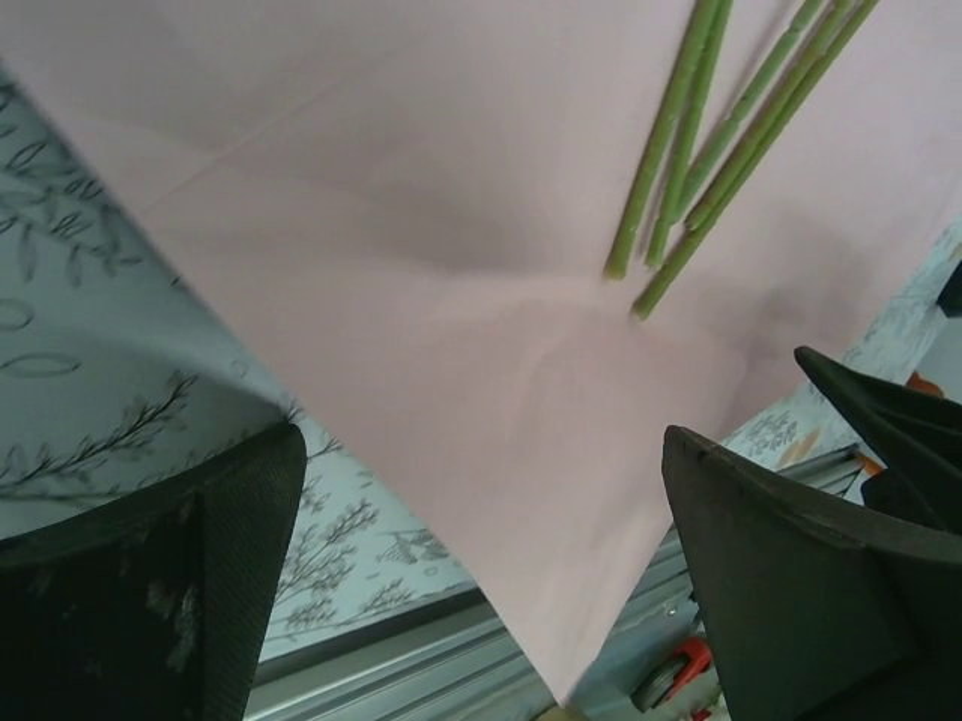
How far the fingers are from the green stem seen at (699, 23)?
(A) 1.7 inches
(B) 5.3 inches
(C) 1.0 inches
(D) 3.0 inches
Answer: B
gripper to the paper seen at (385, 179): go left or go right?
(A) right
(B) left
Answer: B
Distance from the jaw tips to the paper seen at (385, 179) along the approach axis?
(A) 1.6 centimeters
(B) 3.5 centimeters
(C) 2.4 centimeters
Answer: B
